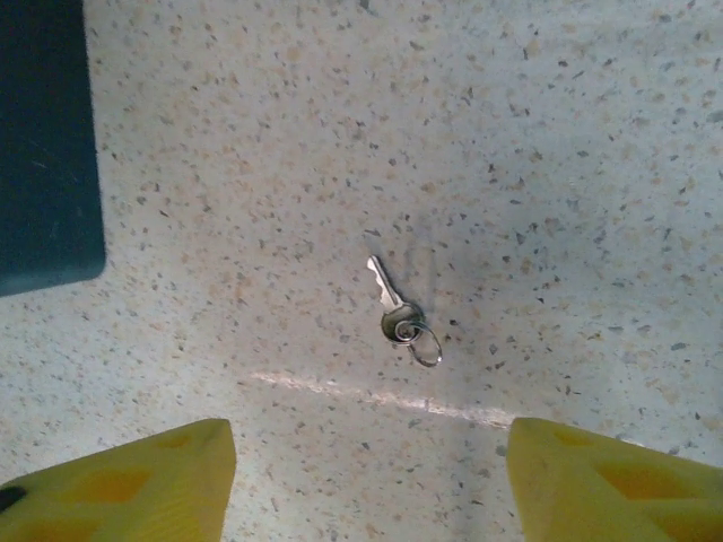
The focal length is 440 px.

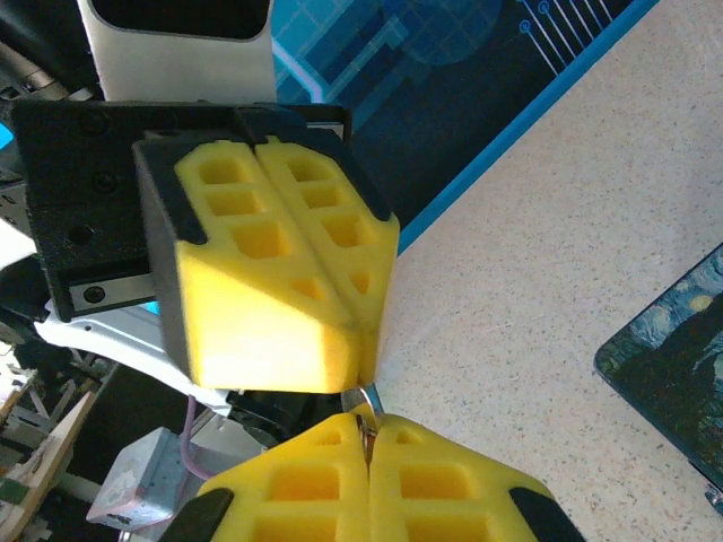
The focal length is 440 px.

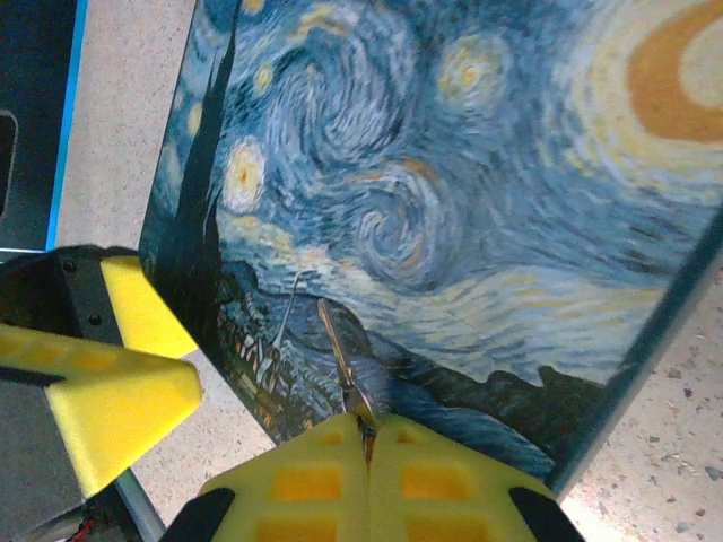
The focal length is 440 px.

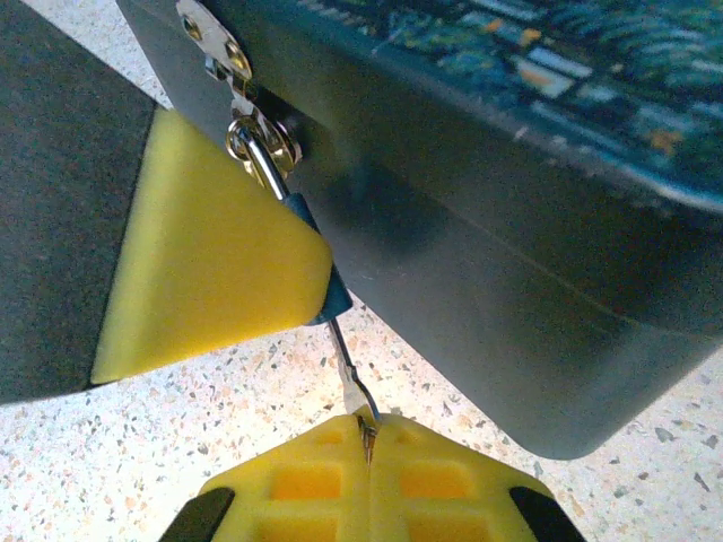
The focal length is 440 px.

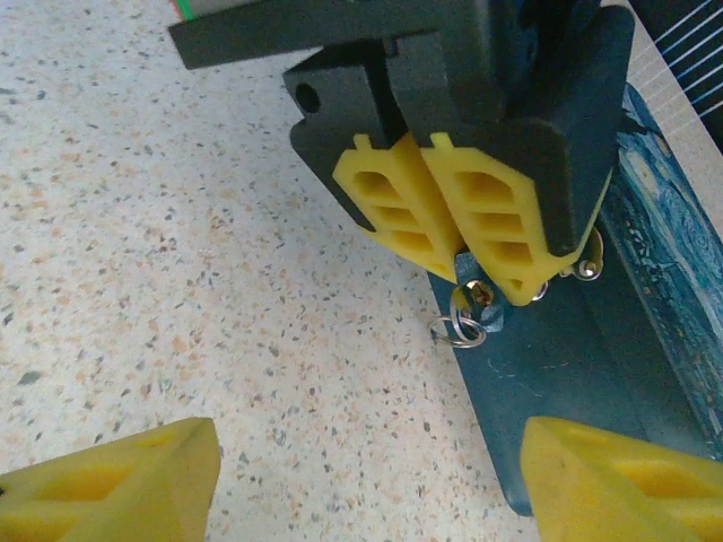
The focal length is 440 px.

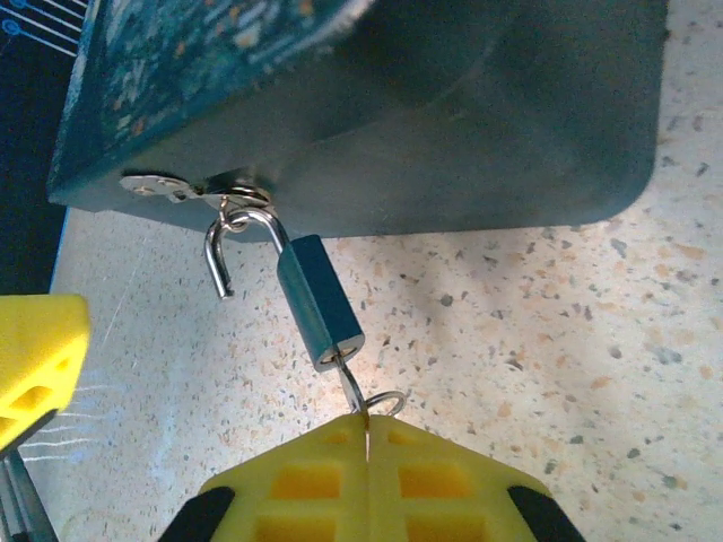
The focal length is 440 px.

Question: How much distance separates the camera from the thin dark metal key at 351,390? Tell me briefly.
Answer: Close to 0.097m.

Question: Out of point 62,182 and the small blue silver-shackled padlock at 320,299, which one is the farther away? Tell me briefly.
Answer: Point 62,182, by depth.

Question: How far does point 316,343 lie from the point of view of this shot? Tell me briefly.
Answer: About 0.091m from the camera.

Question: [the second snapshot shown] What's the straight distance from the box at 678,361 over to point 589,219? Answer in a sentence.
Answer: I get 0.251m.

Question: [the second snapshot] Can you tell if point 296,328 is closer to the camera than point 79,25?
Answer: yes

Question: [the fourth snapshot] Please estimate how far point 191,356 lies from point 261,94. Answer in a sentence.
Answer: That's roughly 0.060m.

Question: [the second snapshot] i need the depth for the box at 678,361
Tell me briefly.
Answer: Maybe 0.239m.

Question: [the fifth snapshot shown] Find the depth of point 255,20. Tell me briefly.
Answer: Roughly 0.074m.

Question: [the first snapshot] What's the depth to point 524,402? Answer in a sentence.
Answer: Its depth is about 0.135m.

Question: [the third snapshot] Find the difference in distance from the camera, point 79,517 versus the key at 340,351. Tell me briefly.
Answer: 0.280m more distance.

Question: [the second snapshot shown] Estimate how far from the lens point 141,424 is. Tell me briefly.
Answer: Somewhere near 1.913m.

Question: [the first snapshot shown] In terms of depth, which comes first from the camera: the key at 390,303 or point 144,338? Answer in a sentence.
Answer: I'd say the key at 390,303.

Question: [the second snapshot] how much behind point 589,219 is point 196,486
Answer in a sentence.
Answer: It's 0.254m farther away.

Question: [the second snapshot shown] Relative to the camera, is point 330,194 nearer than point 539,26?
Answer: yes

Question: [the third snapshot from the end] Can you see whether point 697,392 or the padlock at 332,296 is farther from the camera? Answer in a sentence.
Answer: It's point 697,392.

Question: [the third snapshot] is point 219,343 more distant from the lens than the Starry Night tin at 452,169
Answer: yes

